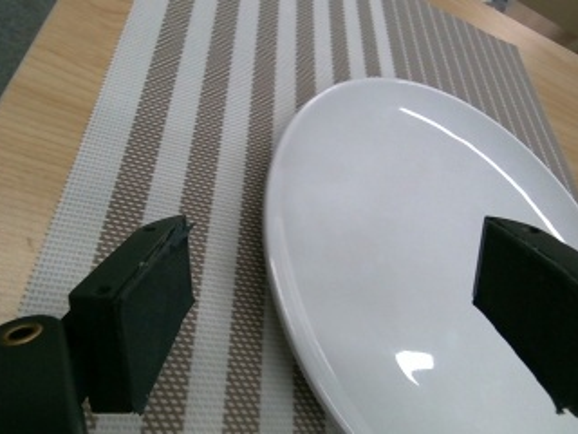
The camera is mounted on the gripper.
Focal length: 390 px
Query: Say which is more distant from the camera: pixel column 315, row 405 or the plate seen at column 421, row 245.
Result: plate seen at column 421, row 245
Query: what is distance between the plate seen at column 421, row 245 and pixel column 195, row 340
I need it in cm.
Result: 11.0
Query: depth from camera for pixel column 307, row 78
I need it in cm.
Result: 20.4
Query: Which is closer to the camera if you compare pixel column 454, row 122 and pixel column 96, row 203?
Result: pixel column 96, row 203
